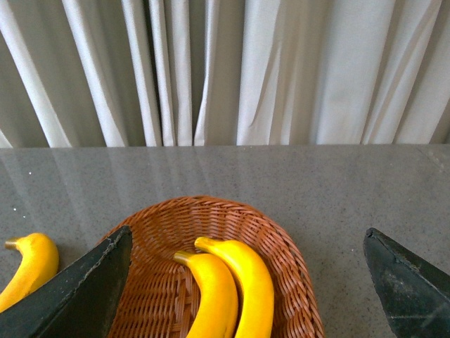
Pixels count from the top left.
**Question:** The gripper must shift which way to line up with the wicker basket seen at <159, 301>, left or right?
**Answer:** Left

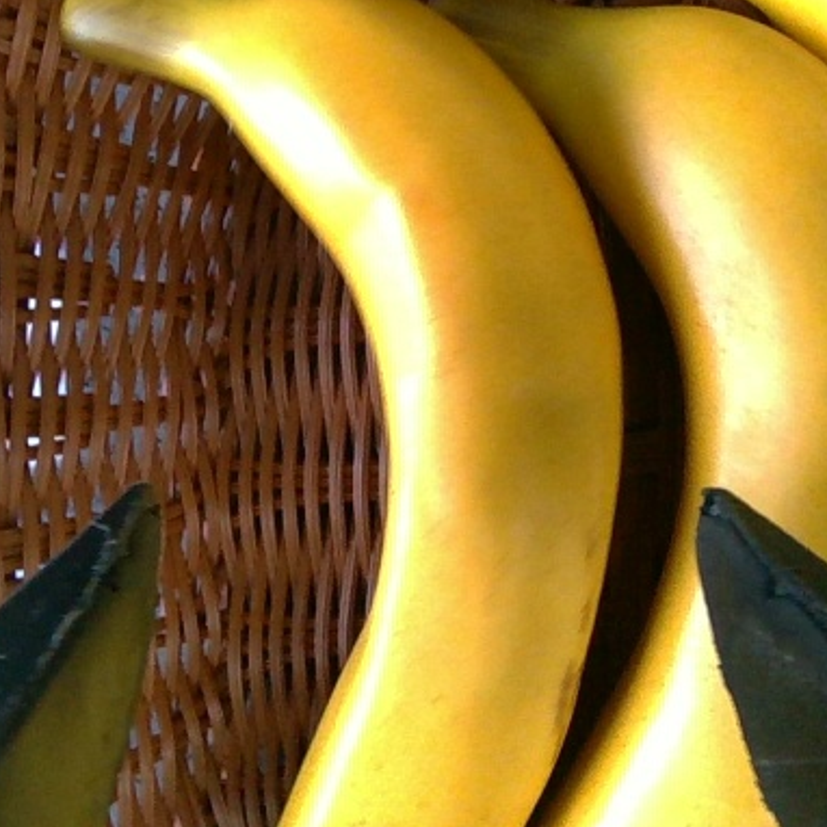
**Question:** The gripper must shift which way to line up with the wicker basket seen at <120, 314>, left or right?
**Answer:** Left

